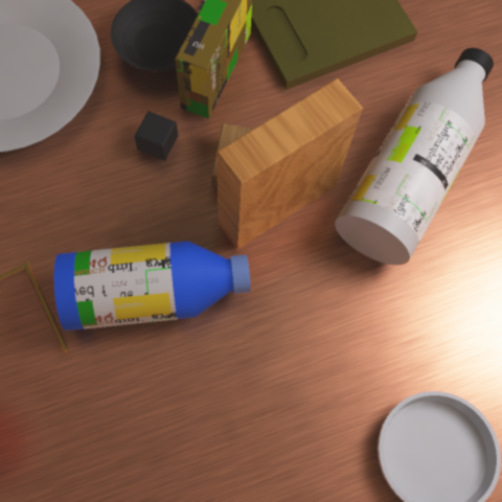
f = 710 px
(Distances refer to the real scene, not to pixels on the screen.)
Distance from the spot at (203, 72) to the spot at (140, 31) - 13 cm
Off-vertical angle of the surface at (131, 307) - 37°
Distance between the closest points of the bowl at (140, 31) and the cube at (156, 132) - 4 cm
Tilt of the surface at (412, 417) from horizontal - 0°
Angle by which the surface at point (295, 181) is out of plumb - 0°
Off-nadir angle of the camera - 20°
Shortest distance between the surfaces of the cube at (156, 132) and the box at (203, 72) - 3 cm
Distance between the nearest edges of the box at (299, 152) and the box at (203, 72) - 9 cm
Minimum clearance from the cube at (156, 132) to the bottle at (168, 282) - 9 cm
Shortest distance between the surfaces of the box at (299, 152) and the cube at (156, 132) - 8 cm
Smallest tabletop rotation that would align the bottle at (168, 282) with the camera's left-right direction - 7°
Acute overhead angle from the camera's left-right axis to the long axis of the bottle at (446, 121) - 59°
